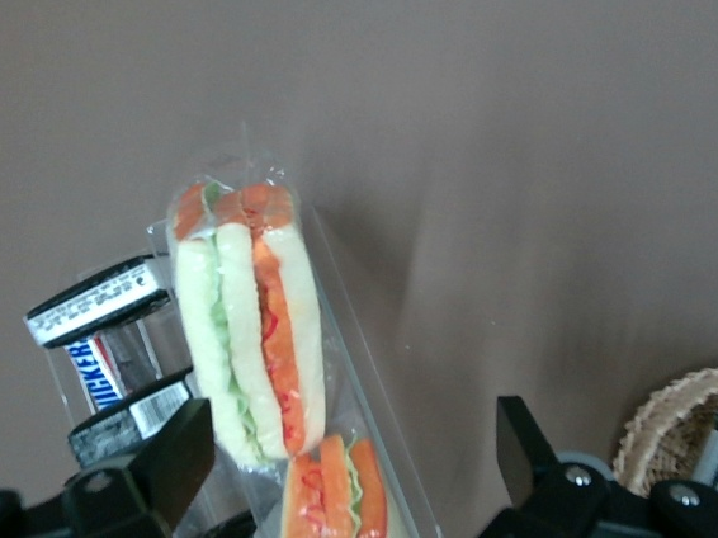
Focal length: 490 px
Getting the TCP in line with the white label @ 151,411 takes 12.4 cm left and 6.0 cm down.
The approach-axis offset between the TCP and the white label @ 151,411 is 10.8 cm.
